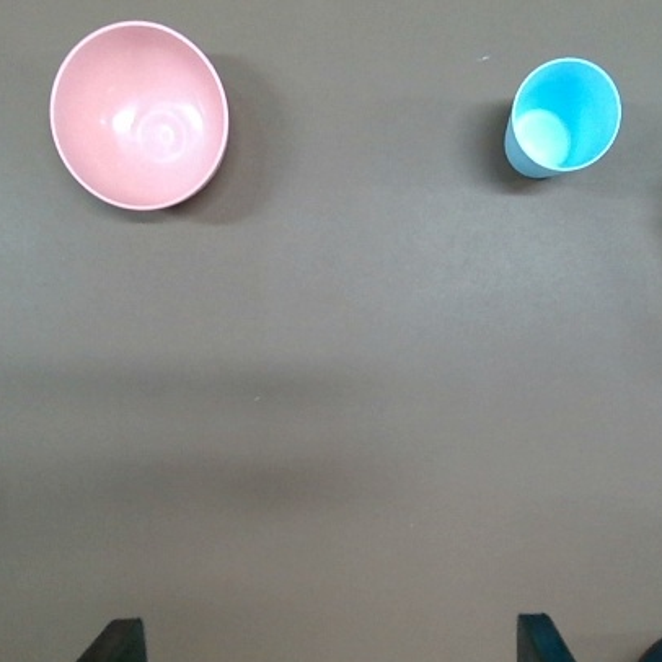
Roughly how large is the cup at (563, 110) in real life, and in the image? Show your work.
Physical size ≈ 8.9 cm
Endpoints: (563, 59), (563, 172)
Size in the image = 172 − 59 = 113 px
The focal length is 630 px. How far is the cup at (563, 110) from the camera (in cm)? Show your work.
Distance from the camera = focal length × physical size / size in the image = 630 × 8.9 / 113 = 49.6 cm
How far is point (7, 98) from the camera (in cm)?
52.1
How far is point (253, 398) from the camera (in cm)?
55.5
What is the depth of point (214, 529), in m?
0.574
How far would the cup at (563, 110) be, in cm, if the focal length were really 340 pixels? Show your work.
Distance from the camera = focal length × physical size / size in the image = 340 × 8.9 / 113 = 26.8 cm
